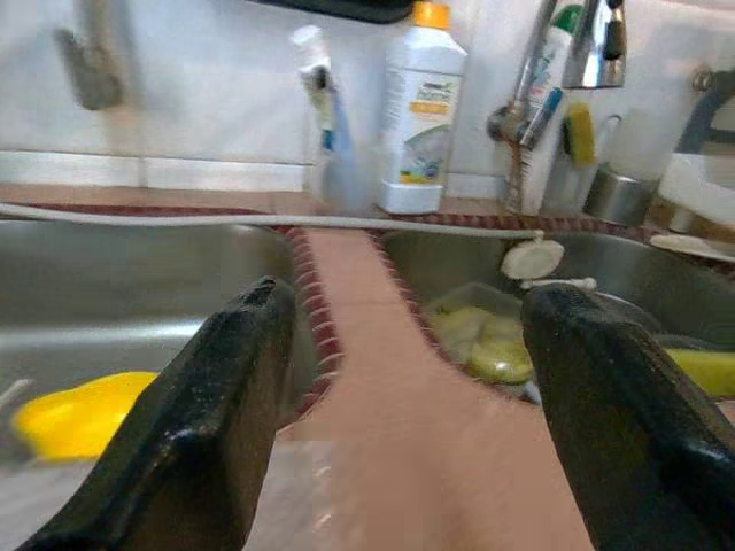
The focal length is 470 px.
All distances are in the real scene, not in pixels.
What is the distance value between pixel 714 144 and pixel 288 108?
0.578 m

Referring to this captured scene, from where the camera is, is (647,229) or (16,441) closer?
(16,441)

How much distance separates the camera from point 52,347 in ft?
1.644

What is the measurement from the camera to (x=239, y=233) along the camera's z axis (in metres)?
0.505

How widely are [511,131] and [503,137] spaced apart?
23 millimetres

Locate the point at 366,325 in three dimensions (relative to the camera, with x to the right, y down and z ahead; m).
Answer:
(0.000, 0.043, 0.346)

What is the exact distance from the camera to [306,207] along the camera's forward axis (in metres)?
0.554

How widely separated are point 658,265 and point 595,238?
0.274 feet

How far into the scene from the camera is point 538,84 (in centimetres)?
56.3

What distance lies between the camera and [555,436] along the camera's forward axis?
0.088m

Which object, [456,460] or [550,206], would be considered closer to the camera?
[456,460]

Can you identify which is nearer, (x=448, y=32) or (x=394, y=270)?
(x=394, y=270)

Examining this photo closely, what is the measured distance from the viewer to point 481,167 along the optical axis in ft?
2.112

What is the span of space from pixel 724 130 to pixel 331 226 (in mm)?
557

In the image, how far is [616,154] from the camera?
24.90 inches

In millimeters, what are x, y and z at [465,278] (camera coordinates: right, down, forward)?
(129, 14, 600)

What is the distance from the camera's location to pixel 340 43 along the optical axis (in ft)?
1.757
